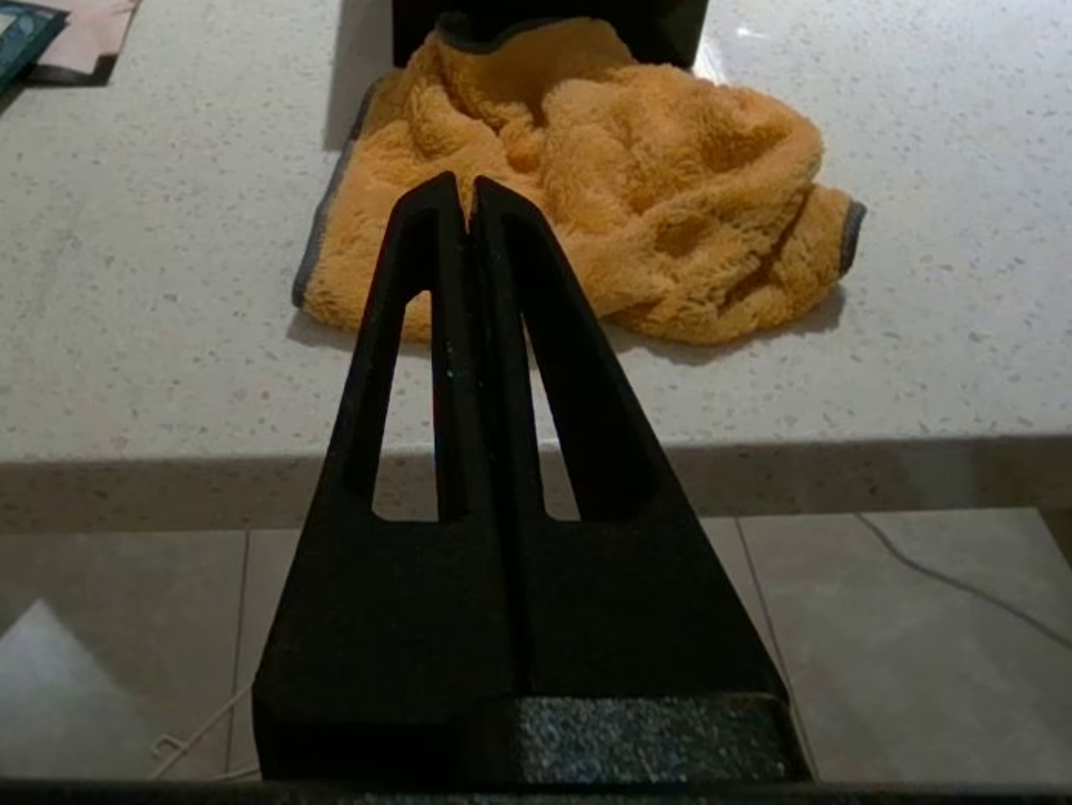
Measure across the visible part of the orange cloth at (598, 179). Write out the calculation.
Real size ≈ 17.2 cm
Endpoints: (339, 171), (832, 188)
Apparent size = √((832 − 339)² + (188 − 171)²) = 493 px
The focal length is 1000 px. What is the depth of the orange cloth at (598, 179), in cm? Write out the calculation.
Distance = focal length × real size / apparent size = 1000 × 17.2 / 493 = 34.9 cm
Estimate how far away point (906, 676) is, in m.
1.050
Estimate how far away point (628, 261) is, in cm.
31.3
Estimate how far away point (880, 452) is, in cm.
29.3
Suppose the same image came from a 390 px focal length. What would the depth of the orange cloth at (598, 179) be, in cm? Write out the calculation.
Distance = focal length × real size / apparent size = 390 × 17.2 / 493 = 13.6 cm
